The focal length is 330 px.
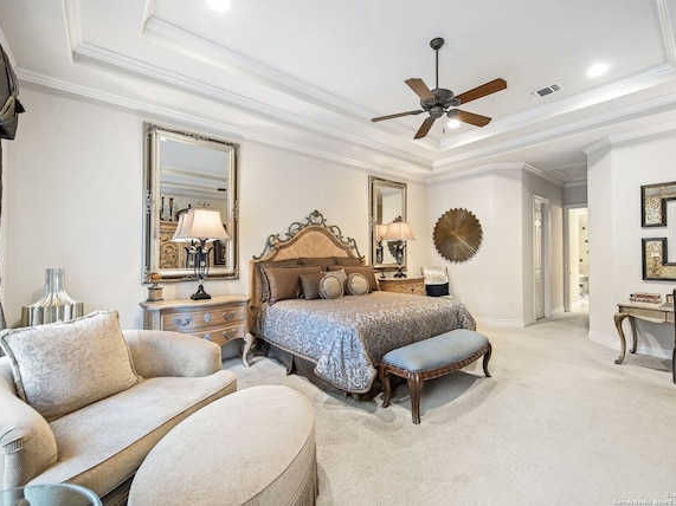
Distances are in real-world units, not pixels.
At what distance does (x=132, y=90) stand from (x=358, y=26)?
2089 millimetres

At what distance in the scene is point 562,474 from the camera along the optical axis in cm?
180

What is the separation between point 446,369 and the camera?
2.57 metres

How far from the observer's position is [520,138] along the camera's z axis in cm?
446

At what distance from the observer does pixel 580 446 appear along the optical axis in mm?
2054

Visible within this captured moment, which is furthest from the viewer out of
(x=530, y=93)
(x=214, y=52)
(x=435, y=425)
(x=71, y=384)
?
(x=530, y=93)

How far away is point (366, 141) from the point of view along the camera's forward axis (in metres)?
4.45

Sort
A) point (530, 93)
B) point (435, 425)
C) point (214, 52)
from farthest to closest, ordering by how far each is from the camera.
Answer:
point (530, 93)
point (214, 52)
point (435, 425)

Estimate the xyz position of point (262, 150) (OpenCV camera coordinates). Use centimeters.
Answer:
(-95, -129, 409)

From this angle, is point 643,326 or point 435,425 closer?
point 435,425

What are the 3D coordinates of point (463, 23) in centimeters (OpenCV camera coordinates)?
(96, -176, 250)

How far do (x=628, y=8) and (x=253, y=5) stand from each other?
268 cm

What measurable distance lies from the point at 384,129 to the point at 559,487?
3.87m

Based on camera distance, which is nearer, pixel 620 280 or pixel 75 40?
pixel 75 40

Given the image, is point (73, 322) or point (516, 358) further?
point (516, 358)

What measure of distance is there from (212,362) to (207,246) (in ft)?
6.00

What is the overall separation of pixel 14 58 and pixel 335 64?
2486 millimetres

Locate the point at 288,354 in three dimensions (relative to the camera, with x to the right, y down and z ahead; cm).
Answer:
(-51, 103, 331)

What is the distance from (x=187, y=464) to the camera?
3.88 ft

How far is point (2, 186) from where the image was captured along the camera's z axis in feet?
8.01

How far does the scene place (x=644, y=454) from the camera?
1.97 m

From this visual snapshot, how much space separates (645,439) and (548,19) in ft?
9.89

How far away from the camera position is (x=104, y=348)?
69.3 inches
